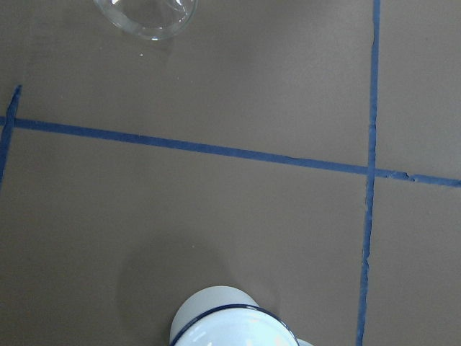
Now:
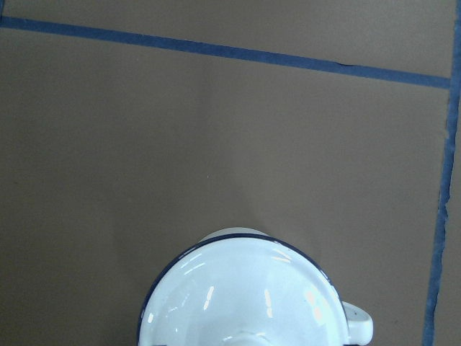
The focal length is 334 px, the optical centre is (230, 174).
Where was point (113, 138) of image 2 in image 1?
[116, 219]
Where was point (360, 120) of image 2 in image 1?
[306, 199]
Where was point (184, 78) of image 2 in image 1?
[173, 169]
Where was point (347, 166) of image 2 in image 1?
[297, 234]
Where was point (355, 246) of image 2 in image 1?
[305, 294]
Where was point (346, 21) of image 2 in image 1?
[294, 125]
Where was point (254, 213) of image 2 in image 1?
[230, 273]
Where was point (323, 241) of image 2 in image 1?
[282, 292]
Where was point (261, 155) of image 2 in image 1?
[234, 228]
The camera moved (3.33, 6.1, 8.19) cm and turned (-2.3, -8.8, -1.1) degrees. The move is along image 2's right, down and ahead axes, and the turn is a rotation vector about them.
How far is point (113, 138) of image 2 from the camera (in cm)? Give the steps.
Match in image 1: (116, 219)
Lens distortion: small
Corrected for the turn = (116, 219) rotated by (2.3, 8.8, 1.1) degrees = (171, 202)
Disparity in y = 202 - 138 = 64 px
Pixels from centre = 202 - 174 = 28 px
Depth = (focal length · move down - pixels from centre · move ahead) / disparity = (334 · 6.1 - 28 · 8.19) / 64 = (2037.4 - 229.32) / 64 = 1808.08 / 64 = 28.3 cm
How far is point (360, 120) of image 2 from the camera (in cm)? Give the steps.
Match in image 1: (306, 199)
Lens distortion: small
Corrected for the turn = (306, 199) rotated by (2.3, 8.8, 1.1) degrees = (362, 188)
Disparity in y = 188 - 120 = 68 px
Pixels from centre = 188 - 174 = 14 px
Depth = (focal length · move down - pixels from centre · move ahead) / disparity = (334 · 6.1 - 14 · 8.19) / 68 = (2037.4 - 114.66) / 68 = 1922.74 / 68 = 28.3 cm
